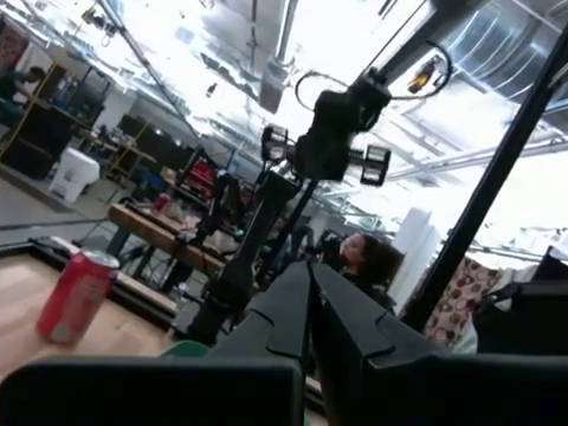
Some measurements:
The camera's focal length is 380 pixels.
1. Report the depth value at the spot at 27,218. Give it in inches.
139.9 in
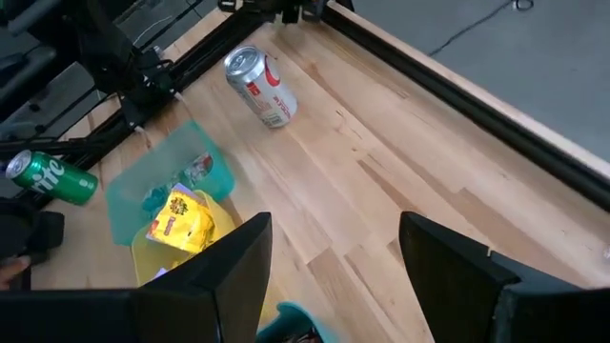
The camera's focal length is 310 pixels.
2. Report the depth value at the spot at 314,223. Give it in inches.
16.0 in
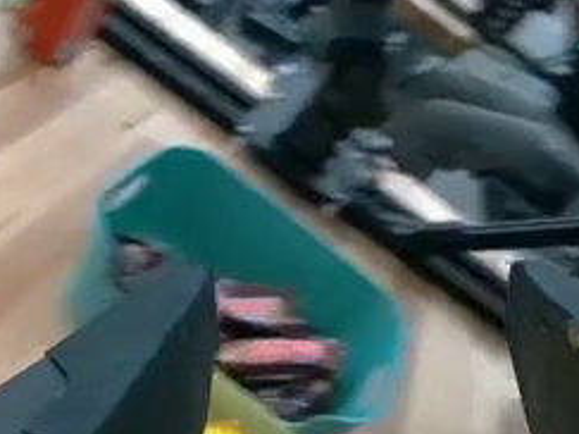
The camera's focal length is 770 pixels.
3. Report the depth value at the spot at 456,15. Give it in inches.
71.6 in
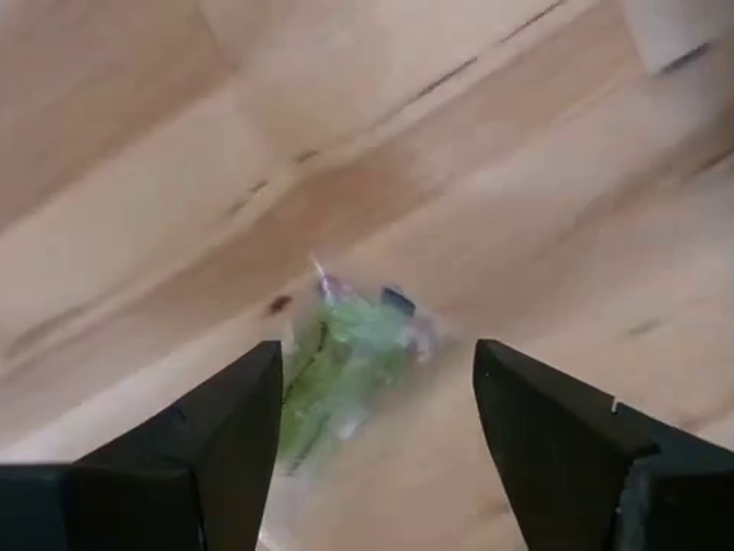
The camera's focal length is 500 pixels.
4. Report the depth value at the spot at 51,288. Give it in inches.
4.3 in
